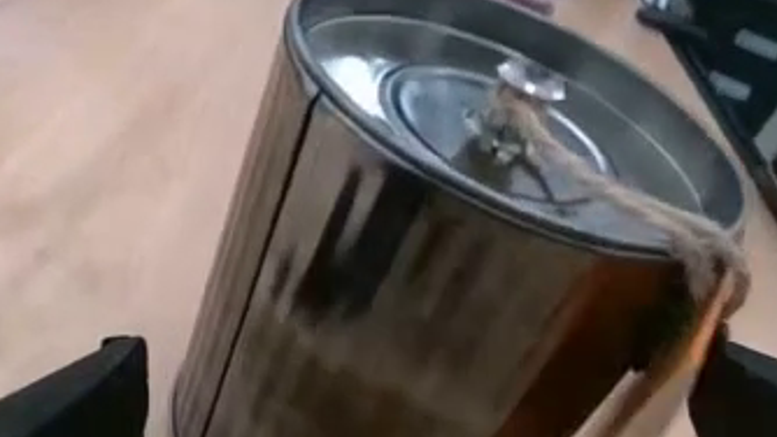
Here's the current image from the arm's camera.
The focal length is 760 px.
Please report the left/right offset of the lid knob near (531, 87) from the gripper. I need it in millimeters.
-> Right by 16 millimeters
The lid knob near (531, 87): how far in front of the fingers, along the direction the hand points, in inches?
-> 0.8 inches
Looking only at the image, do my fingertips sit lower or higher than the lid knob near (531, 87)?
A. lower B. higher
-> A.
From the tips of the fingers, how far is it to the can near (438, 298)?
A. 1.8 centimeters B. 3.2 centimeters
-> A.
